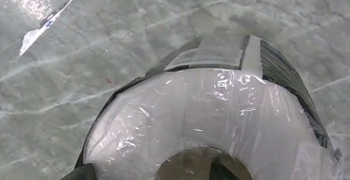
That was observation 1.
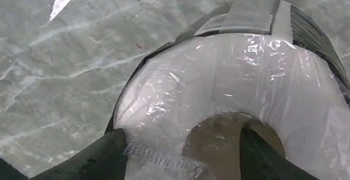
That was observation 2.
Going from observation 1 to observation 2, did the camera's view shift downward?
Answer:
Yes
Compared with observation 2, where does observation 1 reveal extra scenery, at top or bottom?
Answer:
Top
